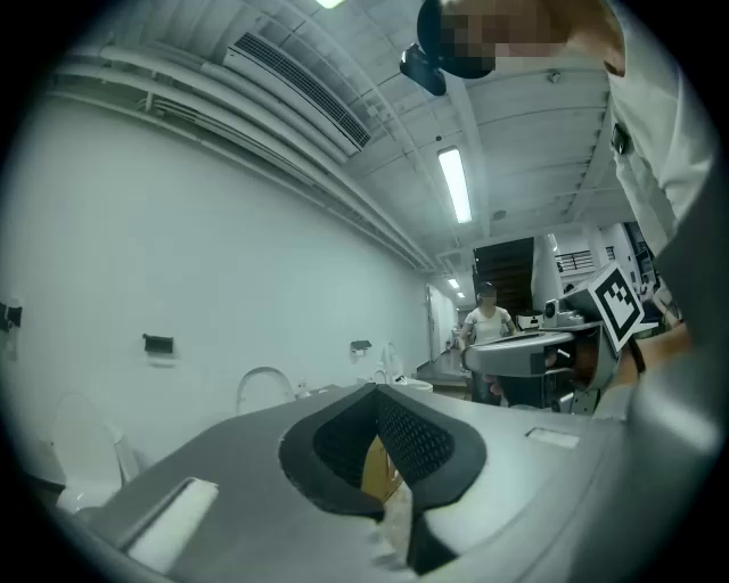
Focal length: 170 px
> Let me know the depth of the point at [377, 372]. Use metres. No need to be exact. Number only.
1.7
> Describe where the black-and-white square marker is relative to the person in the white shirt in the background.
The marker is to the right of the person in the background.
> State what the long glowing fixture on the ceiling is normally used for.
Lighting the room
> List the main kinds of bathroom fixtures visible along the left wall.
Toilets, toilet paper holders
